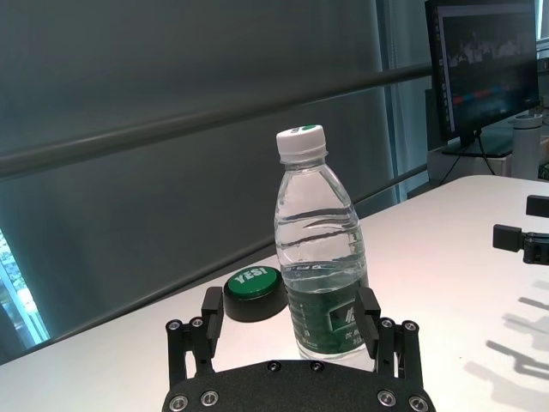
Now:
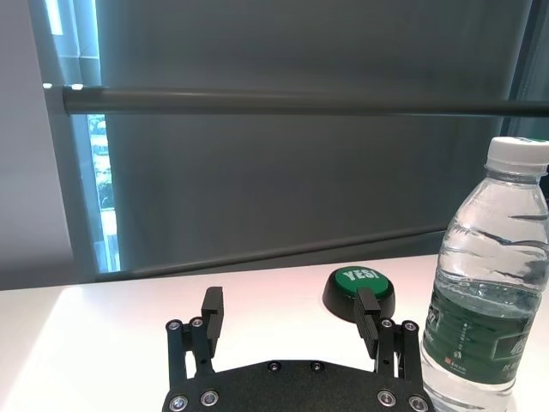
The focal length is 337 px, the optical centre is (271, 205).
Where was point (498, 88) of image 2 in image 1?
[371, 62]
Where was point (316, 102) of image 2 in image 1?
[195, 119]
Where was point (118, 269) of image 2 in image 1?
[45, 338]
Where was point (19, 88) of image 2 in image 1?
out of view
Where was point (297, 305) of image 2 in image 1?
hidden
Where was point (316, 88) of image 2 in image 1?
[200, 103]
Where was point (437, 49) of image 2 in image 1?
[304, 40]
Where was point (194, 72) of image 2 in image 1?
[67, 119]
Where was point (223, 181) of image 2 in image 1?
[134, 217]
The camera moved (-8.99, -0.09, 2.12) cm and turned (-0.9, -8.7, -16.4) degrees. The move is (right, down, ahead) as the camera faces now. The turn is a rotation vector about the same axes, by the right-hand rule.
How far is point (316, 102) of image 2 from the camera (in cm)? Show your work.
In image 1: (195, 119)
Lens distortion: small
Without the rotation = (195, 119) rotated by (0.9, 8.7, 16.4) degrees = (274, 104)
Parallax in x = 274 - 316 = -42 px
Pixels from centre = 274 - 271 = 3 px
Depth = (focal length × move right - pixels from centre × move ahead) / parallax = (337 × (-8.99) - 3 × 2.12) / (-42) = (-3029.63 - 6.36) / (-42) = -3035.99 / (-42) = 72.3 cm
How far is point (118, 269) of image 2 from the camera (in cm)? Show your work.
In image 1: (45, 338)
Lens distortion: small
Without the rotation = (45, 338) rotated by (0.9, 8.7, 16.4) degrees = (89, 265)
Parallax in x = 89 - 118 = -29 px
Pixels from centre = 89 - 271 = -182 px
Depth = (focal length × move right - pixels from centre × move ahead) / parallax = (337 × (-8.99) - (-182) × 2.12) / (-29) = (-3029.63 - (-385.84)) / (-29) = -2643.79 / (-29) = 91.2 cm
